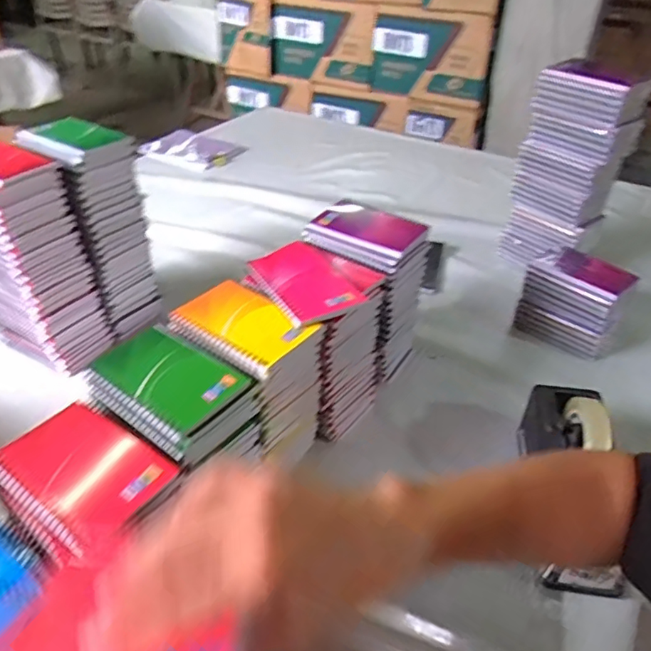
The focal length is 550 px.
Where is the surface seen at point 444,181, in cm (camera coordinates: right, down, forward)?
(26.0, -31.4, 118.7)

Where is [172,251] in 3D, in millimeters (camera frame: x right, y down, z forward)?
(-272, -132, 965)

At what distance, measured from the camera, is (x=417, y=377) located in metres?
0.770

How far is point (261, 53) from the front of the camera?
6.361 feet

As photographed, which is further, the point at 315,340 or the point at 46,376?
the point at 46,376

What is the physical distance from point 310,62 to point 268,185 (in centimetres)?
98.0

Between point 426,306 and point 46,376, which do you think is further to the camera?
point 426,306

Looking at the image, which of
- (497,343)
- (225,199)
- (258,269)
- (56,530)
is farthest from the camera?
(225,199)

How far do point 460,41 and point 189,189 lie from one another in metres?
1.037

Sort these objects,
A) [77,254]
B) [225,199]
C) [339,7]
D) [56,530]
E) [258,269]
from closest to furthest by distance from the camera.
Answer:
[56,530] < [258,269] < [77,254] < [225,199] < [339,7]

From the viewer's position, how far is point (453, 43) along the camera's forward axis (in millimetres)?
1680

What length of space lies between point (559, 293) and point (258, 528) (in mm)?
653

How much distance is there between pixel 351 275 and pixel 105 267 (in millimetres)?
360

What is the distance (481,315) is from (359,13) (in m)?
1.314

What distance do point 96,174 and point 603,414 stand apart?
2.099 feet

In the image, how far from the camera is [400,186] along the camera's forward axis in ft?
4.100

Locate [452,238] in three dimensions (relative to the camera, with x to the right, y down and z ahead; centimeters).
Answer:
(24.1, -16.6, 103.5)

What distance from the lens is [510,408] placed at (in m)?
0.722

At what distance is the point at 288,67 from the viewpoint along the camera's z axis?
6.566ft

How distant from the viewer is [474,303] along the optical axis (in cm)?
87.7

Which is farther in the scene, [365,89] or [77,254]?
[365,89]

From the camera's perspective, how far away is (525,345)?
0.807 meters

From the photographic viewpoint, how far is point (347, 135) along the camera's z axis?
57.01 inches
